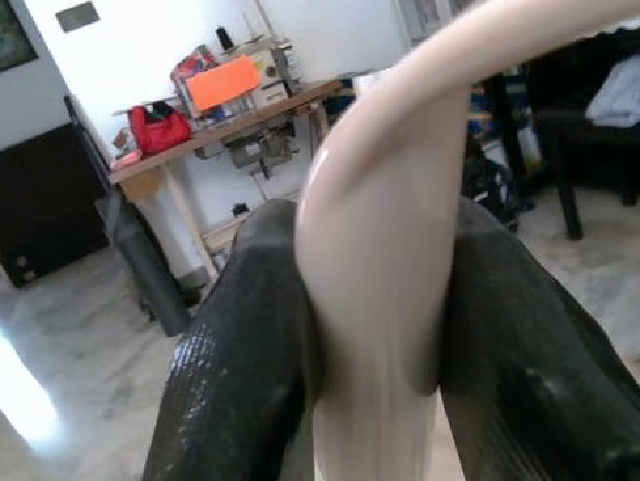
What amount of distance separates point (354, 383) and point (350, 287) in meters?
0.018

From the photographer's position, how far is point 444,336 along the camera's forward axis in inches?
2.98

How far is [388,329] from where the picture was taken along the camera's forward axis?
72 millimetres

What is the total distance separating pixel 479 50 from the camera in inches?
2.52

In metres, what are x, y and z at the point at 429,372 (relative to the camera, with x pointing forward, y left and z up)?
(0.081, -0.016, -0.020)

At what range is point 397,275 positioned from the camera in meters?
0.066

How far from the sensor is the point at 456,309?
0.225 ft

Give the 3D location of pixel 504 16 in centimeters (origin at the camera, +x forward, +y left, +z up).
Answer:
(6.2, -2.2, 2.6)

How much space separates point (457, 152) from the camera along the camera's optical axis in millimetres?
62

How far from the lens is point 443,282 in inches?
2.66

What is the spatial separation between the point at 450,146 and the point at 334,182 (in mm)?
14

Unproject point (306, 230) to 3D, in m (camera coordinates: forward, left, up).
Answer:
(0.061, 0.002, 0.001)

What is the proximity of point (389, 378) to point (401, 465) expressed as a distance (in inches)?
1.27

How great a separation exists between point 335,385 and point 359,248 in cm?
2.3

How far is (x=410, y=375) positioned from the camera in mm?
80

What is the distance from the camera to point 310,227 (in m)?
0.061
